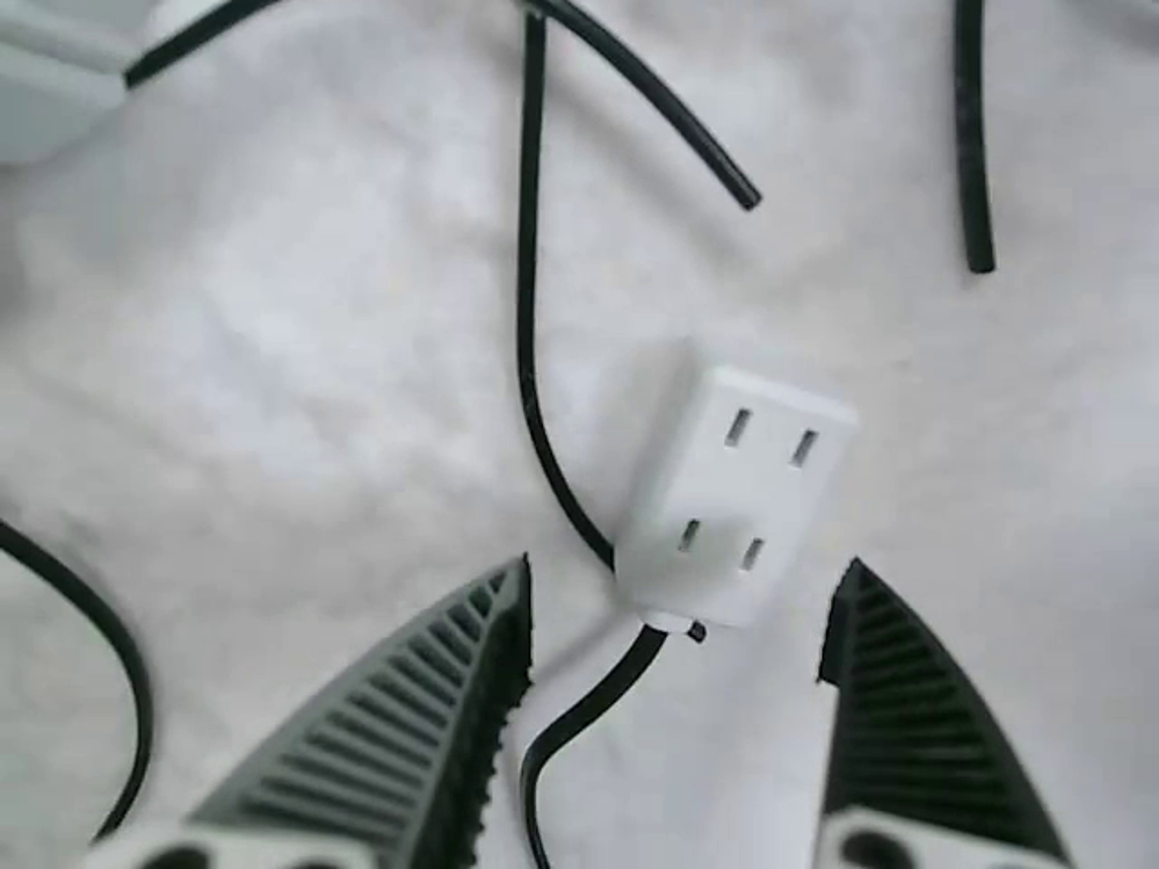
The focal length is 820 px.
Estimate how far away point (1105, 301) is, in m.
0.14
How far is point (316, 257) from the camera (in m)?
0.13
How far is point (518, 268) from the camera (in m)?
0.13
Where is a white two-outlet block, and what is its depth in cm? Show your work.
Pixel: (730, 493)
Edges: (647, 467), (802, 537)
Apparent size = sqrt((802 - 647)^2 + (537 - 467)^2) = 170 px
True size ≈ 3.1 cm
Distance = focal length * true size / apparent size = 820 * 3.1 / 170 = 15.0 cm
